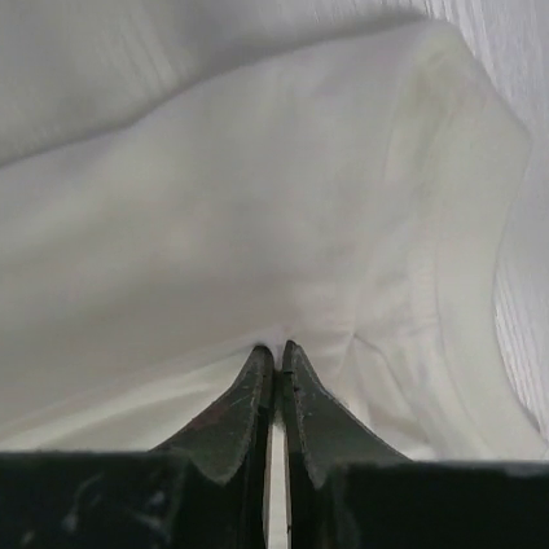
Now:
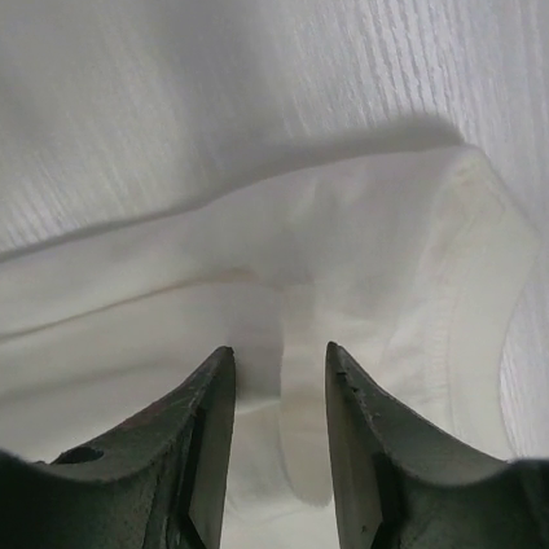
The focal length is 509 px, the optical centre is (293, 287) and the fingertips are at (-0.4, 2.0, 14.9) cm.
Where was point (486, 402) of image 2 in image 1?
[479, 333]
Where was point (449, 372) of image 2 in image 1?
[438, 300]
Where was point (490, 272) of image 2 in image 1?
[476, 181]
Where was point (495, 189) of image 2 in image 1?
[473, 78]
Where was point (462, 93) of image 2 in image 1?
out of view
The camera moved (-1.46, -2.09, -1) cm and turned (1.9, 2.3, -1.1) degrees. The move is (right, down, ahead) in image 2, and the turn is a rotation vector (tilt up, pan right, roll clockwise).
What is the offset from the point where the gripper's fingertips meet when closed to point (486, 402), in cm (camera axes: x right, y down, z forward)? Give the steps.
Same point in image 1: (479, 333)
Lens distortion: small
With the camera's turn undone = (479, 333) rotated by (-1.9, -2.3, 1.1) degrees = (456, 353)
Shift in y = 353 - 402 = -49 px
Pixels from centre = 353 - 287 = 66 px
Depth = (focal length * move down - pixels from centre * move ahead) / shift = (509 * (-2.09) - 66 * (-1)) / (-49) = (-1063.81 - (-66)) / (-49) = -997.81 / (-49) = 20.4 cm
Right of the camera = (x - centre x) * depth / focal length = (486 - 293) * 20.4 / 509 = 7.7 cm
Down from the camera = (y - centre y) * depth / focal length = (402 - 287) * 20.4 / 509 = 4.6 cm
From the fingertips = (right, down, depth) - fingertips = (7.7, 4.6, 20.4) - (-0.4, 2.0, 14.9) = (8.1, 2.6, 5.5) cm
Between the fingers? no
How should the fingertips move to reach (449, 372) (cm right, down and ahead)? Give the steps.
Same point in image 1: (438, 300)
Lens distortion: small
With the camera's turn undone = (438, 300) rotated by (-1.9, -2.3, 1.1) degrees = (416, 319)
Shift in y = 319 - 372 = -53 px
Pixels from centre = 319 - 287 = 32 px
Depth = (focal length * move down - pixels from centre * move ahead) / shift = (509 * (-2.09) - 32 * (-1)) / (-53) = (-1063.81 - (-32)) / (-53) = -1031.81 / (-53) = 19.5 cm
Right of the camera = (x - centre x) * depth / focal length = (449 - 293) * 19.5 / 509 = 6.0 cm
Down from the camera = (y - centre y) * depth / focal length = (372 - 287) * 19.5 / 509 = 3.3 cm
From the fingertips = (right, down, depth) - fingertips = (6.0, 3.3, 19.5) - (-0.4, 2.0, 14.9) = (6.4, 1.3, 4.6) cm
Between the fingers? no
